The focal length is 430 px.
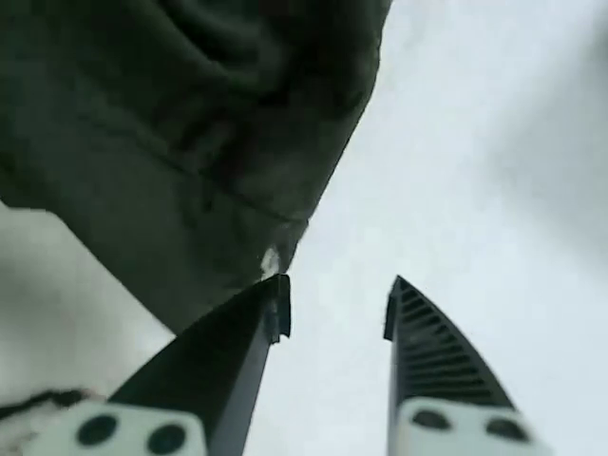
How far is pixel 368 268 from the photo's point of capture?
188mm

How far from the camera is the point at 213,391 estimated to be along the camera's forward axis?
8.4 centimetres

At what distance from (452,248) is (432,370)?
107mm

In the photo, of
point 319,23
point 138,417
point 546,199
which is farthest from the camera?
point 546,199

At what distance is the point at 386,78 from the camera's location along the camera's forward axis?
164 mm

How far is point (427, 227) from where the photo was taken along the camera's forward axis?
185 millimetres

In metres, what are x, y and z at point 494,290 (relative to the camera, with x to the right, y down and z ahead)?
(0.083, 0.028, 0.196)

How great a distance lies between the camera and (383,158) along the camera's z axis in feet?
0.570

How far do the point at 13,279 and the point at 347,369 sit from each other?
15.0cm

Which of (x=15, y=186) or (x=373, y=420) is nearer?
(x=15, y=186)

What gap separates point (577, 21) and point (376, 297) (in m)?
0.135

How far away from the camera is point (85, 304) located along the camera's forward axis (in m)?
0.184

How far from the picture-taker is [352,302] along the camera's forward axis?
0.193m

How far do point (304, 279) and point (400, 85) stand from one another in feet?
0.292

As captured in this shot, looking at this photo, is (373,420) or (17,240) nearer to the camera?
(17,240)

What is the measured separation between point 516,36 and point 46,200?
0.191 m

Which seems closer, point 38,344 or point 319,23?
point 319,23

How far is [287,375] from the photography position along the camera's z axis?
0.662 feet

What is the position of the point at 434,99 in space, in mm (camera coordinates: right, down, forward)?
(48, -51, 168)

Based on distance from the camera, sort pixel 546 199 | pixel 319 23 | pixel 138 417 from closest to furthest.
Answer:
pixel 138 417, pixel 319 23, pixel 546 199

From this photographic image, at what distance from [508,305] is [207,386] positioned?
15.9 centimetres

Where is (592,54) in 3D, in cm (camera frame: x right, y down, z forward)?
(10.9, -6.8, 16.7)

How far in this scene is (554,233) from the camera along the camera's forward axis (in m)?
0.190
